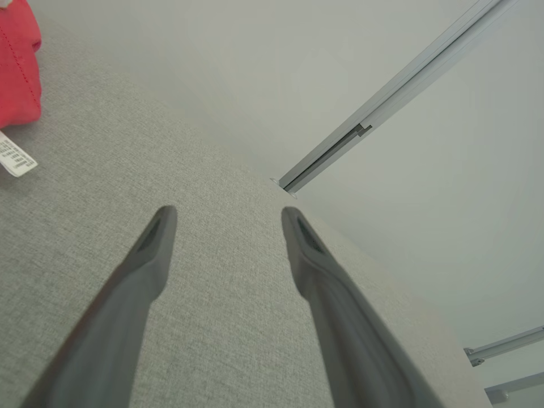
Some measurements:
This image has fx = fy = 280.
Of the spot at pixel (8, 301) and the spot at pixel (211, 147), the camera is closer to the spot at pixel (8, 301).
In this image, the depth of the spot at pixel (450, 192) is roughly 79 centimetres.
The distance between the lens and the spot at pixel (178, 267) is 21 centimetres.
The camera is separated from the spot at pixel (238, 222) by 30 centimetres.
The spot at pixel (145, 242) is at a depth of 8 centimetres.
Measured point to point, the spot at pixel (211, 147) and the spot at pixel (238, 222) are 13 centimetres apart.
